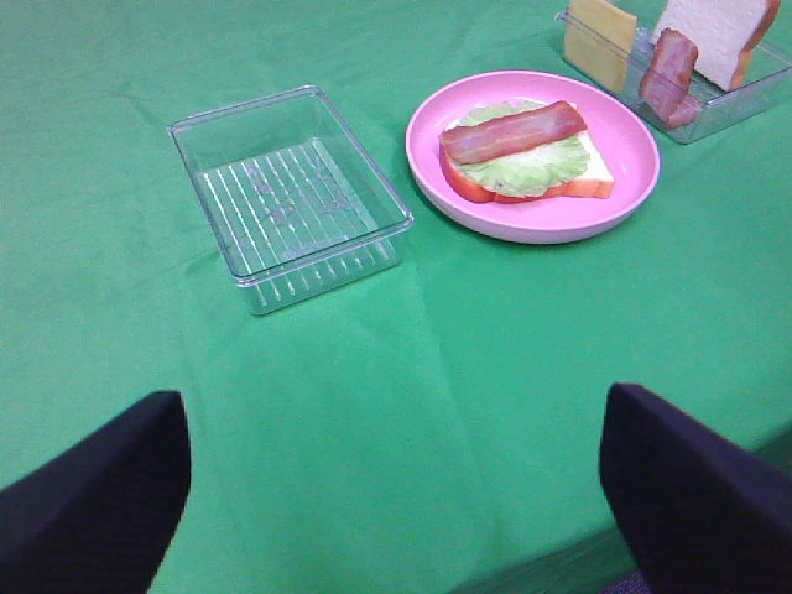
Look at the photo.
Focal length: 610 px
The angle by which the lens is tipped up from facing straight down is 37 deg.
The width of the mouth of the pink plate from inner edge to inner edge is 19.7 centimetres.
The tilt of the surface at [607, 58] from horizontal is 83 deg.
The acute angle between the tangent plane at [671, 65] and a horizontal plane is 79 deg.
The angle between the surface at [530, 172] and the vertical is 86 deg.
